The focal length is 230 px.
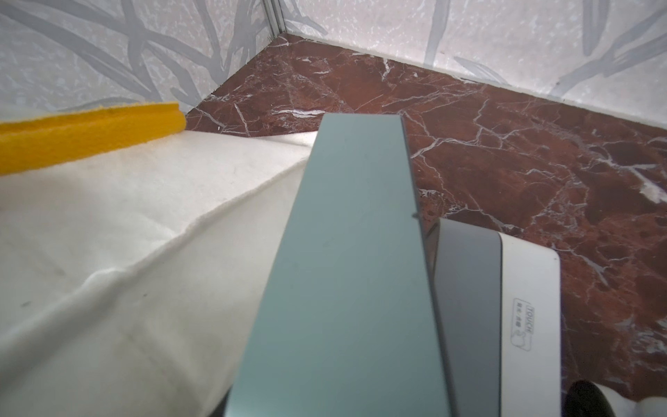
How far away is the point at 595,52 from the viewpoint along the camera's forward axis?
310mm

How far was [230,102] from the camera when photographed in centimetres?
46.4

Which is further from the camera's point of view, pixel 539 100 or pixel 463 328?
pixel 539 100

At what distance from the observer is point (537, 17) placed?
1.048ft

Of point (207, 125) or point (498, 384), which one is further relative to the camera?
point (207, 125)

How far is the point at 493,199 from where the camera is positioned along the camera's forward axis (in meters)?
0.29

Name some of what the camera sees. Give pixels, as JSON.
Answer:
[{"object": "grey-green box", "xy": [346, 253]}, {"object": "canvas bag", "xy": [145, 216]}]

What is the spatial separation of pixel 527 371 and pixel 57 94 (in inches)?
25.87

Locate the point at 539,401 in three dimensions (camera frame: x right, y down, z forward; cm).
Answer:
(13.6, 11.3, 14.9)

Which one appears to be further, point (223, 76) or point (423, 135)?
point (223, 76)

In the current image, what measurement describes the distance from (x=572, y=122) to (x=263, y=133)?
1.483ft

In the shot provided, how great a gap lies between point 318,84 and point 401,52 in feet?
0.58

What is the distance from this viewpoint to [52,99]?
0.37 metres

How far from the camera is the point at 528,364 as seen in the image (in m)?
0.16

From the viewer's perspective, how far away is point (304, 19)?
0.55 metres

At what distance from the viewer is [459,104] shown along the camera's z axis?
36.5 cm

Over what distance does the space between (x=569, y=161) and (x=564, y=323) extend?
0.19 m

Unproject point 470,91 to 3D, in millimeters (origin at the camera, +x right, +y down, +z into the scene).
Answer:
(230, -176, 374)
